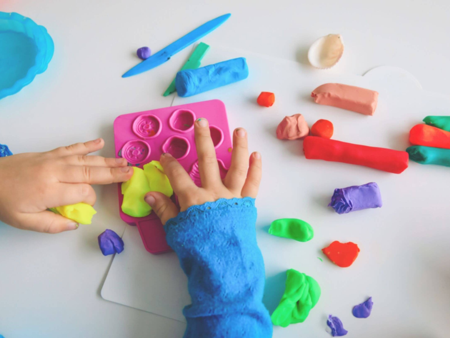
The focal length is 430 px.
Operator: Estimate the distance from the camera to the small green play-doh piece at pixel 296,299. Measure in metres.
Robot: Approximately 0.300 m.
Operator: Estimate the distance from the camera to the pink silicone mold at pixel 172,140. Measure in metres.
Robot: Approximately 0.340 m.
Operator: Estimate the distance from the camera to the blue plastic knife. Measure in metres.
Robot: Approximately 0.373 m.
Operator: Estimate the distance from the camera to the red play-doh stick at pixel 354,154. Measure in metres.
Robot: Approximately 0.334 m.
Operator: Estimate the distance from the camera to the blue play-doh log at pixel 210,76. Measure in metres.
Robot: Approximately 0.352 m.
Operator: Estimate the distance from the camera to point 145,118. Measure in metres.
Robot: Approximately 0.346 m.
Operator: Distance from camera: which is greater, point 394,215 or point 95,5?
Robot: Point 95,5.
